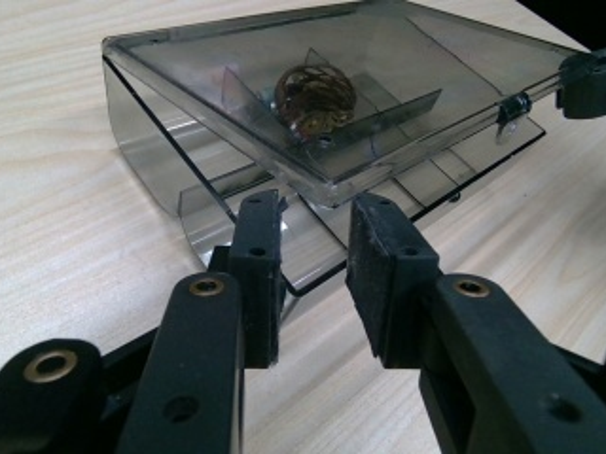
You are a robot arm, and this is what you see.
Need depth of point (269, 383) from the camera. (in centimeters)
14.8 cm
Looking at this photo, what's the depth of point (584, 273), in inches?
9.2 in
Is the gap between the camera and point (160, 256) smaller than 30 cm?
yep
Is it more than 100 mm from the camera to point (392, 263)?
nope
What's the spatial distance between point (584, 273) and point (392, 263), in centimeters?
20.9 cm
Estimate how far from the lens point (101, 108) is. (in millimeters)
200 mm
